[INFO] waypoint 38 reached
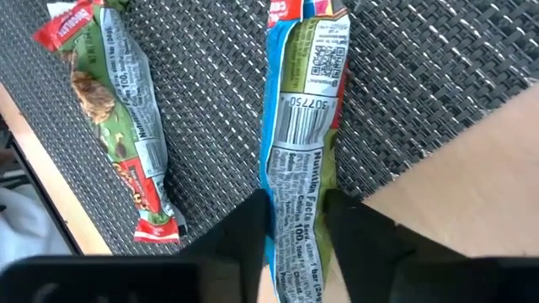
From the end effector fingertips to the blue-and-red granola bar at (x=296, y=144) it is 0.027 m.
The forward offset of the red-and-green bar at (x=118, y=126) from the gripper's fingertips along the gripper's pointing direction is 0.039 m.
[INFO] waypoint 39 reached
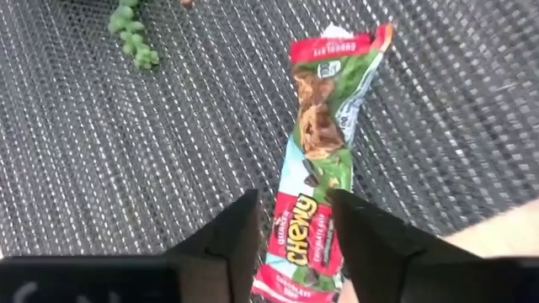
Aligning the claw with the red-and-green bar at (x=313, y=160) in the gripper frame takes 0.008 m to the right and 0.011 m up.
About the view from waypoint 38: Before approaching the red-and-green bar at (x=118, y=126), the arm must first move 0.089 m to the left and 0.019 m up.
